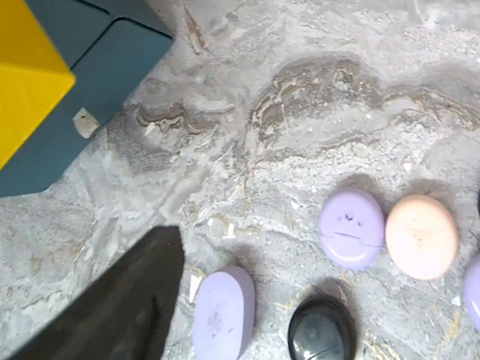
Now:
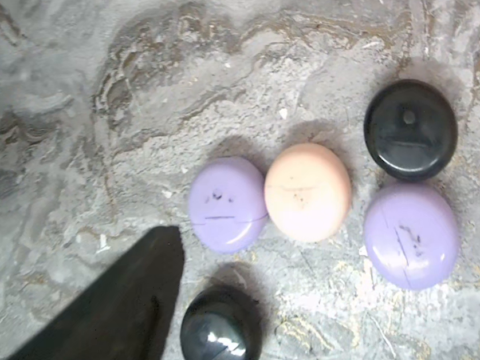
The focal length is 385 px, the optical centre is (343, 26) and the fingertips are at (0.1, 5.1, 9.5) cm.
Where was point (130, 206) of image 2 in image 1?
[261, 207]
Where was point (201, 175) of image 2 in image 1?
[336, 197]
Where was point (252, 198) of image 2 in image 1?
[376, 227]
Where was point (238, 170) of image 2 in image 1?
[367, 201]
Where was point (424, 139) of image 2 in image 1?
out of view
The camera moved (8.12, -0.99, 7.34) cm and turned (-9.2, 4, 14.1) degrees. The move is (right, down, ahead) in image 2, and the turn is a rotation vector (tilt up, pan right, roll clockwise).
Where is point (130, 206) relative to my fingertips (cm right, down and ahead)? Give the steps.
Same point in image 1: (261, 207)
Lens distortion: small
Without the rotation = (261, 207) rotated by (9.2, -4, -14.1) degrees = (276, 155)
Shift in x = 276 − 130 = 146 px
Pixels from centre = 276 − 343 = -67 px
Depth = (focal length × move right − pixels from centre × move ahead) / shift = (385 × 8.12 − (-67) × 7.34) / 146 = (3126.2 − (-491.78)) / 146 = 3617.98 / 146 = 24.8 cm
Right of the camera ≈ -13.8 cm
Down from the camera ≈ 10.8 cm
From the fingertips = (right, down, depth) − fingertips = (-13.8, 10.8, 24.8) − (0.1, 5.1, 9.5) = (-13.9, 5.7, 15.3) cm
Between the fingers? no
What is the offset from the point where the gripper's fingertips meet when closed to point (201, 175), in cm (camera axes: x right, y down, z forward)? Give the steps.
Same point in image 1: (336, 197)
Lens distortion: small
Without the rotation = (336, 197) rotated by (9.2, -4, -14.1) degrees = (343, 128)
Shift in x = 343 − 201 = 142 px
Pixels from centre = 343 − 343 = 0 px
Depth = (focal length × move right − pixels from centre × move ahead) / shift = (385 × 8.12 − 0 × 7.34) / 142 = (3126.2 − 0) / 142 = 3126.2 / 142 = 22.0 cm
Right of the camera ≈ -8.1 cm
Down from the camera ≈ 7.9 cm
From the fingertips = (right, down, depth) − fingertips = (-8.1, 7.9, 22.0) − (0.1, 5.1, 9.5) = (-8.2, 2.8, 12.5) cm
Between the fingers? no
